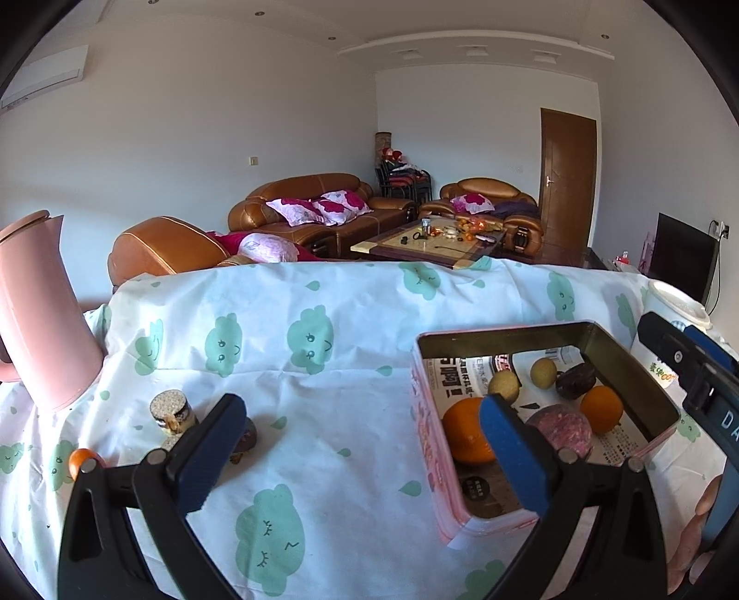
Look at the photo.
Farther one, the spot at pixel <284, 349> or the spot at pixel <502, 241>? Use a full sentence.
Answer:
Looking at the spot at pixel <284, 349> and the spot at pixel <502, 241>, the one further back is the spot at pixel <502, 241>.
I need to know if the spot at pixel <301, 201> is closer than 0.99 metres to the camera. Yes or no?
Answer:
no
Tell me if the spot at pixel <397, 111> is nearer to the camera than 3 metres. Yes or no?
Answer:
no
